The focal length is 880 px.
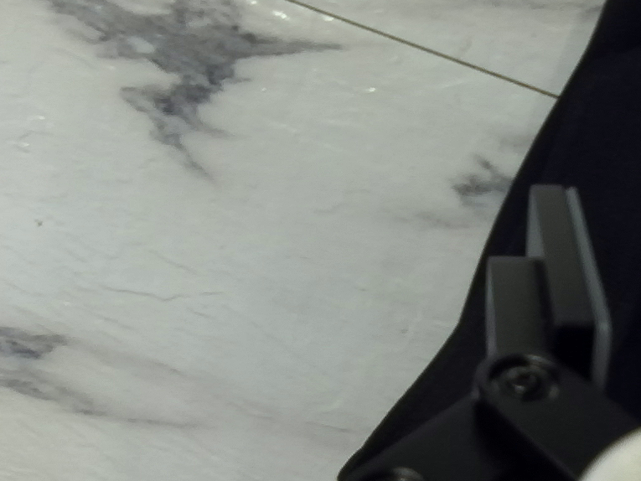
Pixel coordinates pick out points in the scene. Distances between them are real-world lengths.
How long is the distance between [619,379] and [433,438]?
120mm

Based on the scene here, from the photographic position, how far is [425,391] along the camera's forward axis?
24.4cm

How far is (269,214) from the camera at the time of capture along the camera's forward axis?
0.25 metres

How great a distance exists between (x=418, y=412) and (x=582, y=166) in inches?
3.37

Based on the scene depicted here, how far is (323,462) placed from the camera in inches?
10.44

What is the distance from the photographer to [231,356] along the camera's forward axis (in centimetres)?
26.5

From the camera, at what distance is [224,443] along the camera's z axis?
0.28 meters

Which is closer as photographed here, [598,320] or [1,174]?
[598,320]

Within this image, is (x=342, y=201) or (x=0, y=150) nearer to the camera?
(x=342, y=201)

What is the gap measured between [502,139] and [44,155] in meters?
0.13

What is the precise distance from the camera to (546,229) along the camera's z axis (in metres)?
0.13

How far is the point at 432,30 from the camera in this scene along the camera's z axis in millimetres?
215

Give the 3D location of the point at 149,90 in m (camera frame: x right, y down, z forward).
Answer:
(-0.045, -0.041, 0.247)

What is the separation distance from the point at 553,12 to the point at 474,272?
70 millimetres

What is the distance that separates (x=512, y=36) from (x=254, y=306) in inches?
4.16

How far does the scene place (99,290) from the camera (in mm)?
274

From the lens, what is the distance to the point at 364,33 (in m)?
0.22

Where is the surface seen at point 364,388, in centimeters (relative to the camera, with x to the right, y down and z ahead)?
(1.3, 4.2, 25.3)

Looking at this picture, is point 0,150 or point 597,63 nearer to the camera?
point 597,63

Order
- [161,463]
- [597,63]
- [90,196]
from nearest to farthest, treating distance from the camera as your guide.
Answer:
[597,63], [90,196], [161,463]

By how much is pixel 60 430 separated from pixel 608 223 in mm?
187

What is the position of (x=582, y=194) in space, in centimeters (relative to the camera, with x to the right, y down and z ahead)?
(6.2, -1.1, 20.2)

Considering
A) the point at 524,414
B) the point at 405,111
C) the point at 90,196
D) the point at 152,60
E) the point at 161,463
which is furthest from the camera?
the point at 161,463
